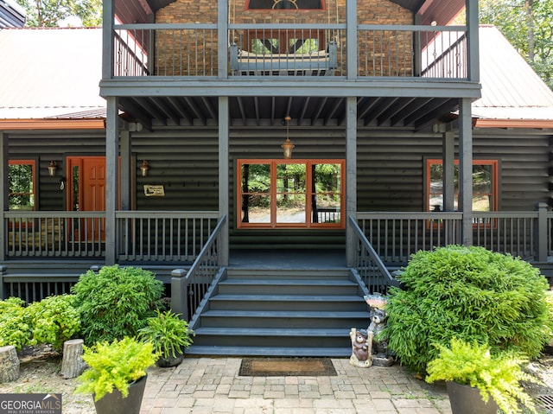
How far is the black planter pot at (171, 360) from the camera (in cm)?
403.9
